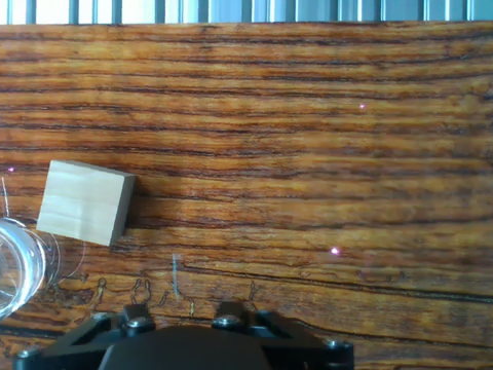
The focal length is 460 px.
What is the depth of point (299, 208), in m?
0.41
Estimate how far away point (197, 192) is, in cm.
41.7
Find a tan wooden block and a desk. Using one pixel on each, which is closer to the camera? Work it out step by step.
Tan wooden block: at (87, 201), depth ≈ 36.3 cm
Desk: at (324, 154), depth ≈ 41.2 cm
Compare the depths: 36.3 < 41.2
Closer: tan wooden block
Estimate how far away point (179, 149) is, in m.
0.42
